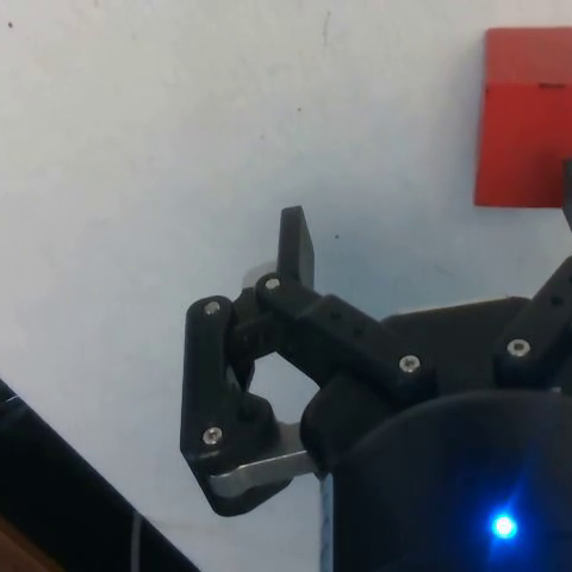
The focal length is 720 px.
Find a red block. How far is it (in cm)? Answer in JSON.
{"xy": [551, 114], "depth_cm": 24.5}
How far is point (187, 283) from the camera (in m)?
0.39
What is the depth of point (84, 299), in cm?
41.2
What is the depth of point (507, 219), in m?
0.33
